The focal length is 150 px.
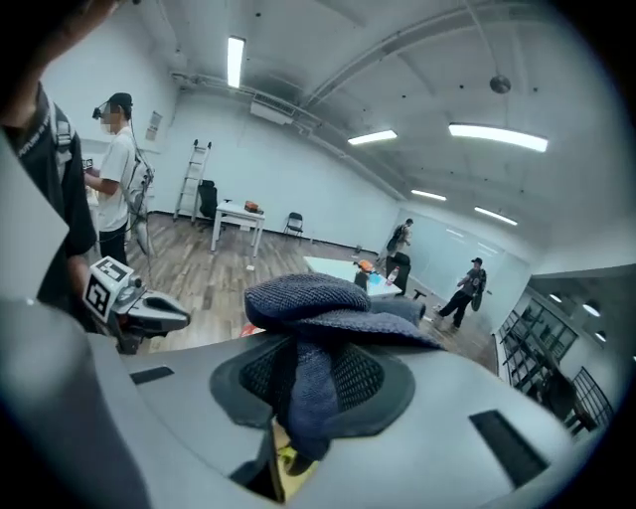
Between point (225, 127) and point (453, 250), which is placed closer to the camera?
point (225, 127)

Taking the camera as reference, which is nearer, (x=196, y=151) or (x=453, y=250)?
(x=196, y=151)

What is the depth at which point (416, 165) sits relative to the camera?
4010 mm

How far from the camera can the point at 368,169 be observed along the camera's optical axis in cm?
425.6

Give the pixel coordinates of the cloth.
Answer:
[316, 324]

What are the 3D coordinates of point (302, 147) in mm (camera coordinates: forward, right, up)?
(3692, -373, 2908)

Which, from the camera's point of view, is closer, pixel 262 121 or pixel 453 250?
pixel 262 121

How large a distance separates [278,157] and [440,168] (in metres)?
4.80

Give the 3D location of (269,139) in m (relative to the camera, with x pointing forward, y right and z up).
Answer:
(3.277, -1.198, 2.912)

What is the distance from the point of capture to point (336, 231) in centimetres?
526.6

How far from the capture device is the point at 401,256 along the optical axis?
2326mm

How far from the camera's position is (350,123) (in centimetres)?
326.7

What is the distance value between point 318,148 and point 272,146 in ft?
4.34

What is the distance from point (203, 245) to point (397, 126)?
4.89 meters

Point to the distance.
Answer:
(467,288)

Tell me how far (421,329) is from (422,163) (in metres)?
4.69

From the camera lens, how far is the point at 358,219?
5.50m

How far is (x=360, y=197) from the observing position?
5.16m

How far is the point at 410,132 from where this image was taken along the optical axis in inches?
104.47
